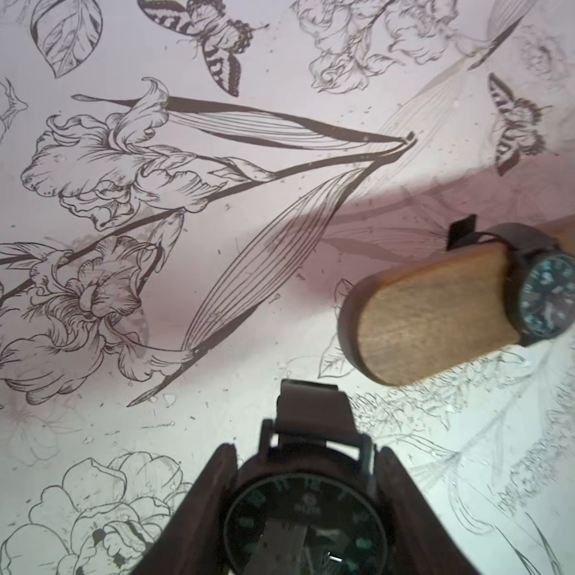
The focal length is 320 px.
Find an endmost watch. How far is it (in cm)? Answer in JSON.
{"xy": [304, 518], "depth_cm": 7.1}
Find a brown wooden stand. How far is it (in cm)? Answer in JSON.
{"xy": [422, 318], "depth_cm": 14.6}
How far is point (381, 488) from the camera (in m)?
0.078
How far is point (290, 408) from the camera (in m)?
0.080
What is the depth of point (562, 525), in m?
0.231
